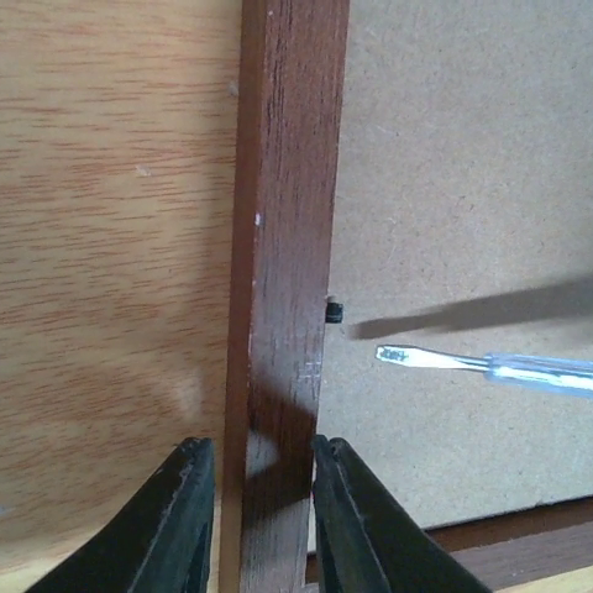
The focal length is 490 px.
Euclidean distance, fingertips → the small black clip at <336, 313>?
Answer: 0.034m.
The screwdriver at <513, 366>: how far above or below the gripper axis, as the wrist camera sees it?
Answer: Up by 0.005m.
Measure the gap from the fingertips to the plain brown backing board at <488, 148>.
Answer: 0.084m.
The screwdriver at <513, 366> is on the left or the right of the end effector?
Answer: Right.
